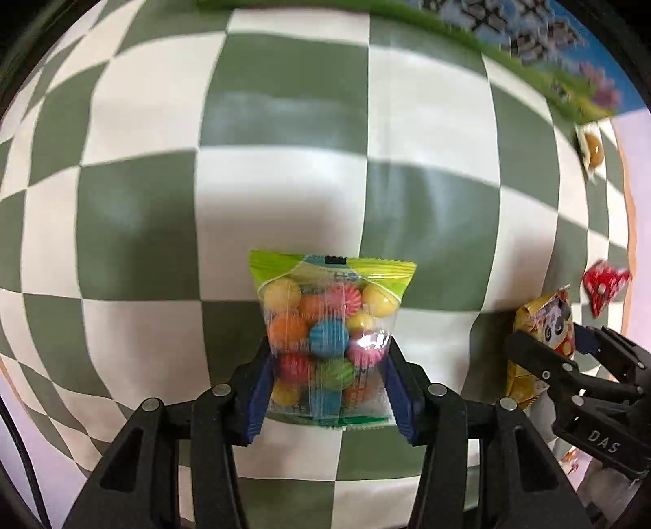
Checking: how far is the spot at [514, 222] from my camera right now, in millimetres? 110 millimetres
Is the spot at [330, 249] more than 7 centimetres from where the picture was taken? yep
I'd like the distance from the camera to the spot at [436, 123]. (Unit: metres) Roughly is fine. 0.09 metres
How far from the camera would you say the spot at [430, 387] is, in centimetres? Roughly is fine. 7 centimetres
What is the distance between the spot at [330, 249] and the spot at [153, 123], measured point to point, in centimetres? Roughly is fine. 10 centimetres
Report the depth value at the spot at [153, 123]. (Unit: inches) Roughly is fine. 3 inches
